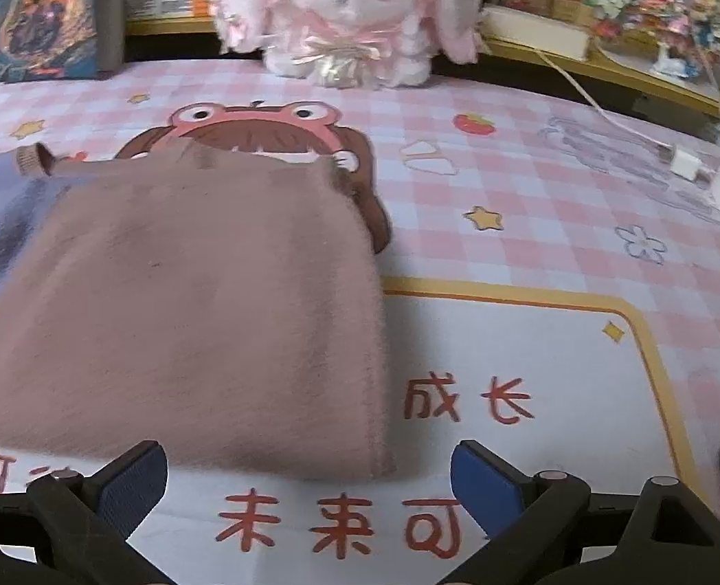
Query: How much distance separates the camera from the pink checked mat located at (564, 253)?
A: 12.4 inches B: 19.7 inches
Result: A
Query: Compute the depth difference, pixel (147, 212) minus pixel (130, 311).
A: 1.2 inches B: 2.1 inches
Result: B
Query: If I drew a straight line from the pink checked mat located at (564, 253) to the pink plush rabbit located at (351, 19), how long would it be?
A: 4.4 inches B: 10.2 inches C: 6.7 inches D: 2.9 inches
Result: B
Query: ok so pixel (46, 155) and the pink plush rabbit located at (351, 19), which one is further away from the camera in this shot
A: pixel (46, 155) B: the pink plush rabbit located at (351, 19)
Result: B
Query: Does pixel (430, 144) sit beyond the 8 inches mark from the camera?
A: No B: Yes
Result: B
Query: Which has the larger distance to the camera, pixel (413, 362) or pixel (358, 73)?
A: pixel (358, 73) B: pixel (413, 362)
Result: A
